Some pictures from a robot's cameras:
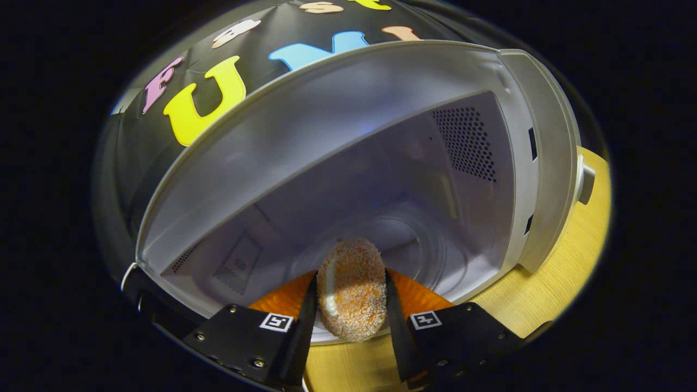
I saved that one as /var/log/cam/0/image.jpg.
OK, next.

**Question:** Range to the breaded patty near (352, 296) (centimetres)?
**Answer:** 10.2

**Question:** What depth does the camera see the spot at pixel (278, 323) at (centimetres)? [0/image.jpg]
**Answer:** 5.6

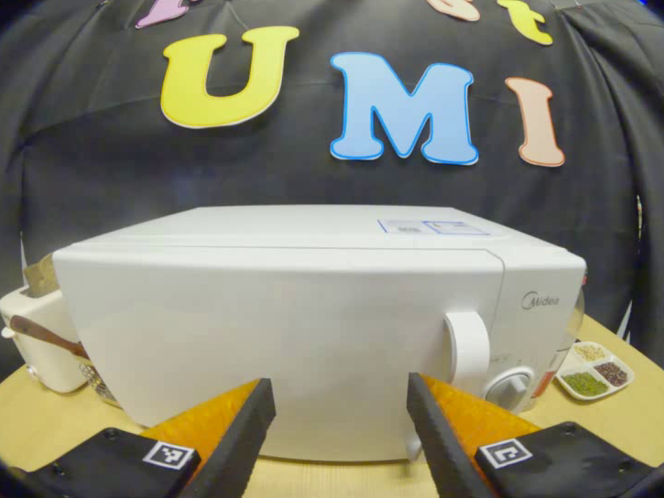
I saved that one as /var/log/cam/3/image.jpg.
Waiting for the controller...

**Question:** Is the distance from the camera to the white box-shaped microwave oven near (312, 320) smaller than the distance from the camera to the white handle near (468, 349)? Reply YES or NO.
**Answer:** NO

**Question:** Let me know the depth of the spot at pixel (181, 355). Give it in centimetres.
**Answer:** 18.6

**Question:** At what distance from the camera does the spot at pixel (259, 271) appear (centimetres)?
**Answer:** 16.1

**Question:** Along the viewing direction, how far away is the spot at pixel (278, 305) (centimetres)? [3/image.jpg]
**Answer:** 16.7

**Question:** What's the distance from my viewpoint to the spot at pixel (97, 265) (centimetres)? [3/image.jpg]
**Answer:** 16.8

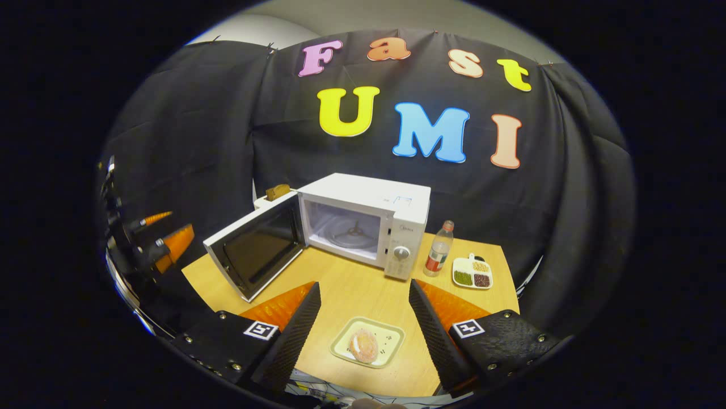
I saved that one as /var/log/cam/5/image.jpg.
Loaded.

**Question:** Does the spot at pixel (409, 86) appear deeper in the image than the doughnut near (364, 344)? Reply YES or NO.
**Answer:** YES

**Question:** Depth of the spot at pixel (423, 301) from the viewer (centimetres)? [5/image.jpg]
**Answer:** 11.0

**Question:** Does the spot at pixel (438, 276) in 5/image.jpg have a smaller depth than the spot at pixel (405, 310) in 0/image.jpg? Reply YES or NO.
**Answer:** NO

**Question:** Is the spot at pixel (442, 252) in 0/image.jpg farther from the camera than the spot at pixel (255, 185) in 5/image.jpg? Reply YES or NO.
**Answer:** NO

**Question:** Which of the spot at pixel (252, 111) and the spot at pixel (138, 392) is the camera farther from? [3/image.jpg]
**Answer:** spot at pixel (252, 111)

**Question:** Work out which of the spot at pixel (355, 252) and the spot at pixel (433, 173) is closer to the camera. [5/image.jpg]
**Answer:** spot at pixel (355, 252)

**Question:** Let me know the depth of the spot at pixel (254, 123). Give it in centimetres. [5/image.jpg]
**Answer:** 83.7

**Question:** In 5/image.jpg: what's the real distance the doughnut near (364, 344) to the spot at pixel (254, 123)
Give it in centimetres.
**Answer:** 126.3

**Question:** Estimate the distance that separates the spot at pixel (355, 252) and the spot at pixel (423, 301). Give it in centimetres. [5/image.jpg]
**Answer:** 49.5

